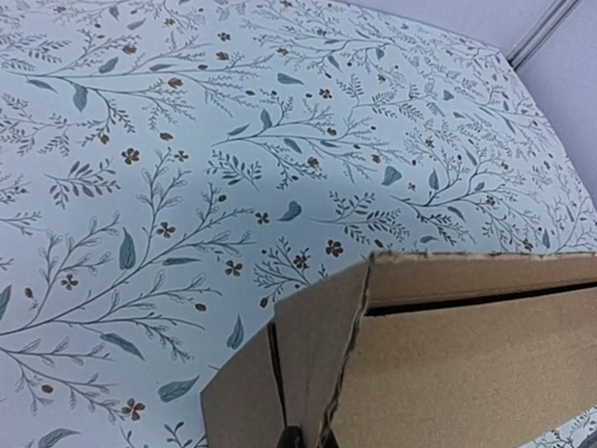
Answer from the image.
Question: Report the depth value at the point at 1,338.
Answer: The depth of the point at 1,338 is 22.8 cm.

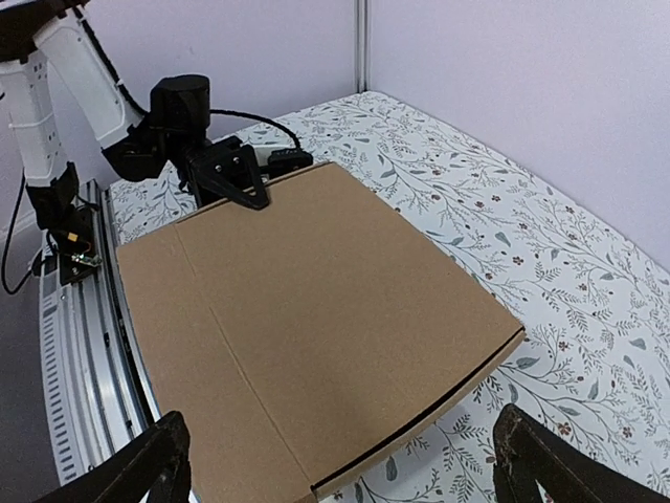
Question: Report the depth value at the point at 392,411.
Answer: The depth of the point at 392,411 is 19.4 cm.

